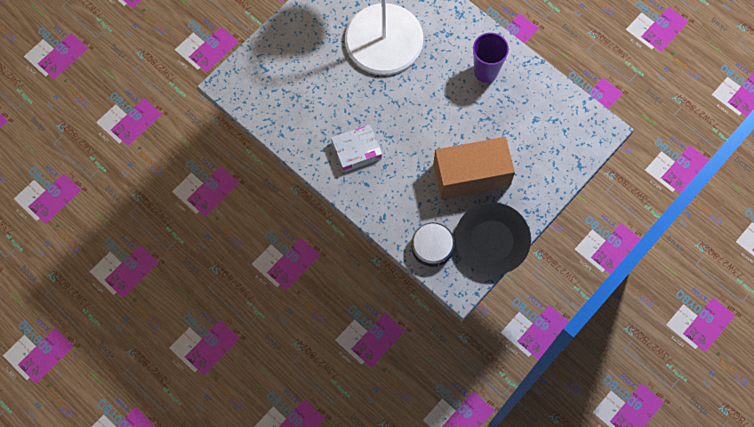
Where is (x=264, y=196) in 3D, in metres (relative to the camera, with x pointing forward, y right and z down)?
(2.863, -0.314, -0.048)

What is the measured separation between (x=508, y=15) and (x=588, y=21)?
0.24m

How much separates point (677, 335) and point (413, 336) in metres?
0.70

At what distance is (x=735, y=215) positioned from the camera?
111.55 inches

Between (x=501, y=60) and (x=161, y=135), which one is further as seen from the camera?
(x=161, y=135)

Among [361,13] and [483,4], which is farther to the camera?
[483,4]

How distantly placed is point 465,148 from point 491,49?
0.24 meters

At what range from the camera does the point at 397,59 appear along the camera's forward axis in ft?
7.13

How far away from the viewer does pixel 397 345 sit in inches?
107.35

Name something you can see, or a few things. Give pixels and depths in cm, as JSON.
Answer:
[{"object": "plate", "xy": [493, 238], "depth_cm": 206.1}, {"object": "cup", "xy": [489, 53], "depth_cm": 215.7}]

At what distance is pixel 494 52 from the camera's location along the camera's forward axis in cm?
214.7

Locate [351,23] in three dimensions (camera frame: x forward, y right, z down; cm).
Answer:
(220.1, -5.4, -40.7)

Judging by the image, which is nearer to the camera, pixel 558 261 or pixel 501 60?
pixel 501 60

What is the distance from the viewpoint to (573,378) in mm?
2695

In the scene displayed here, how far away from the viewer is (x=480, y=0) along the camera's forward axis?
3.05 metres

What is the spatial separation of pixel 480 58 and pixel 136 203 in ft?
3.82

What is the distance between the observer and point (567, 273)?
9.138 ft

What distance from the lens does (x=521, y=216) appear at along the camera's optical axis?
205.7 centimetres
